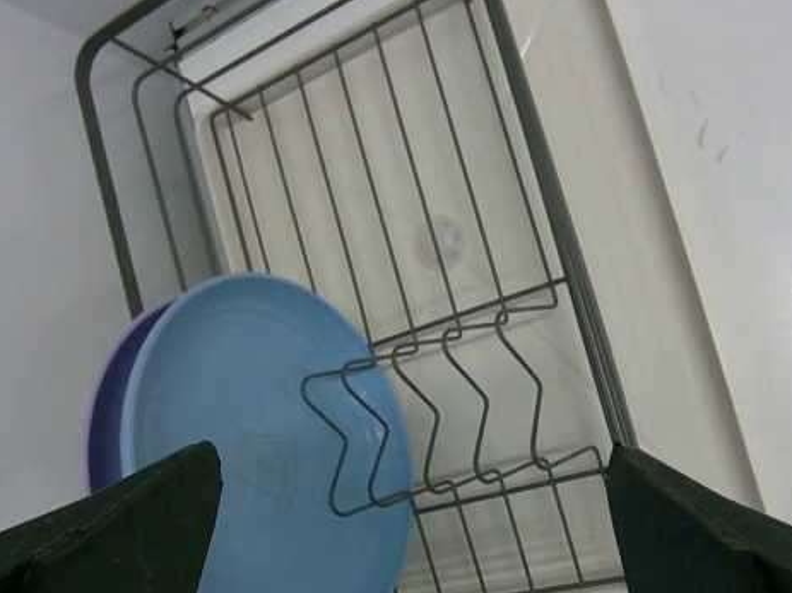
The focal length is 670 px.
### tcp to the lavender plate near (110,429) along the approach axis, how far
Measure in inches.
About 3.4 in

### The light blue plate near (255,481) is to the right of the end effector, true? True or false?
False

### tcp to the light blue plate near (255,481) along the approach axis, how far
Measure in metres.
About 0.102 m

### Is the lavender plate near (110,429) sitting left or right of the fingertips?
Left

